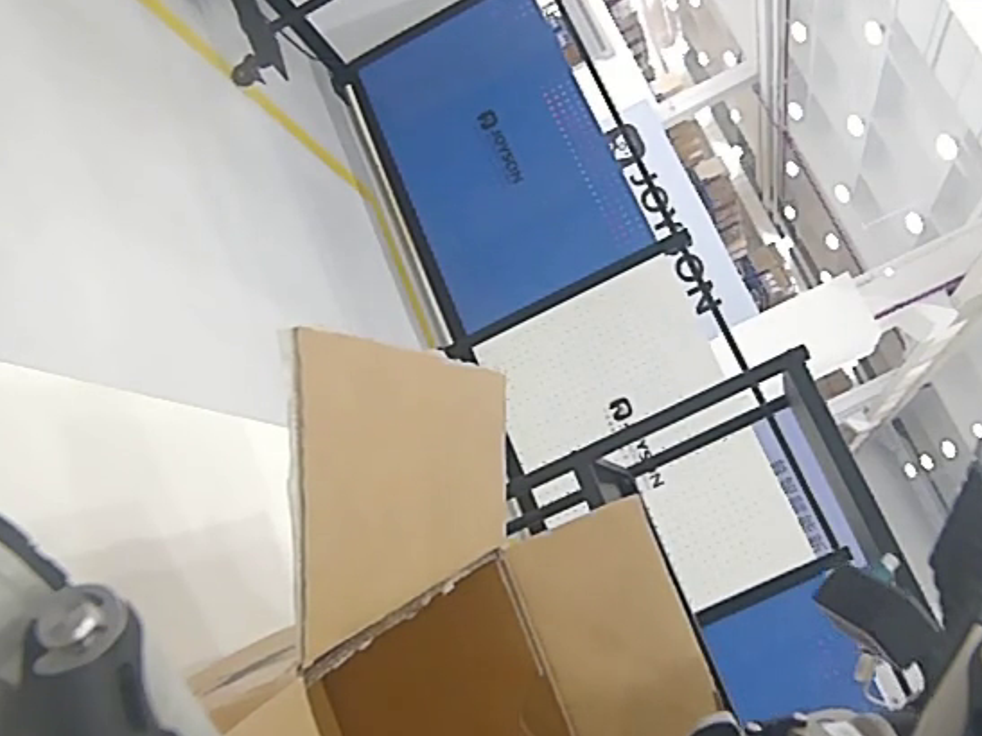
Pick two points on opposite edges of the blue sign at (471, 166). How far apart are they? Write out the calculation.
True span ≈ 86.5 cm
Edge pixels: (406, 197), (589, 111)
Span in pixels = √((589 − 406)² + (197 − 111)²) = 202 px
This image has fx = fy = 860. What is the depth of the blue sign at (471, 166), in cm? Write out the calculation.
Depth = focal length × true span / span in pixels = 860 × 86.5 / 202 = 368.3 cm
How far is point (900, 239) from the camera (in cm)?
625.3
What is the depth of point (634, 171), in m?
3.614
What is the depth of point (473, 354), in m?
3.551
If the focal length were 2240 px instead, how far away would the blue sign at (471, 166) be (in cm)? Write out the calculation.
Depth = focal length × true span / span in pixels = 2240 × 86.5 / 202 = 959.2 cm
